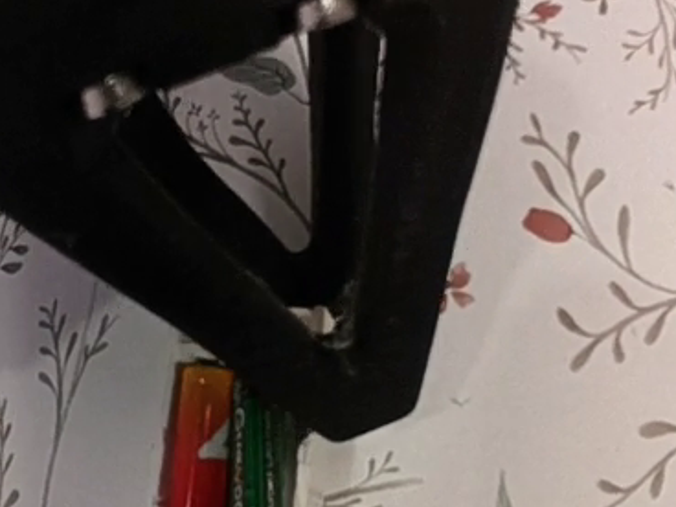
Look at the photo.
### closer to camera: the green battery near [265, 491] or the surface at [87, 370]?
the green battery near [265, 491]

### camera to the red battery near [193, 473] distance pls
about 10.1 centimetres

### Please compare the surface at [204, 89] and the surface at [469, 173] and say which is nearer to the camera.
the surface at [469, 173]

### Distance between the surface at [329, 236] and the green battery near [265, 491] please
about 4.8 centimetres

### Find the real distance, not the image one, between the surface at [92, 285] and the red battery near [193, 473].
about 6.3 centimetres

### Does the gap between the lens and the surface at [329, 236] exceed 8 centimetres?
yep

### From the camera, how far is the surface at [90, 487]?
about 12.6 centimetres

### Find the depth of the surface at [92, 285].
about 14.4 centimetres

